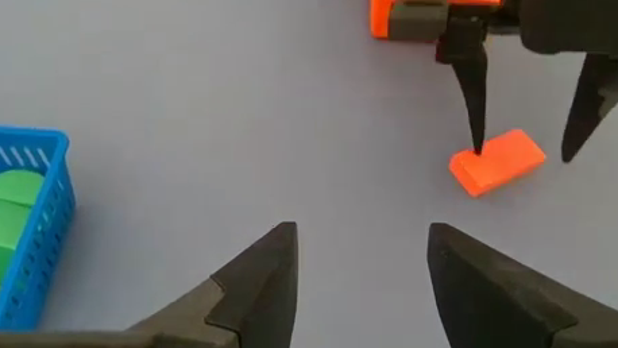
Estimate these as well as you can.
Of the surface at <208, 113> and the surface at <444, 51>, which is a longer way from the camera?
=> the surface at <208, 113>
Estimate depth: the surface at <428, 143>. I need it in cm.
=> 31.6 centimetres
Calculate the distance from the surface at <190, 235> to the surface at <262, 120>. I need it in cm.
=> 9.9 centimetres
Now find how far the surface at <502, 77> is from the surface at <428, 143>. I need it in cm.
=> 10.5 centimetres
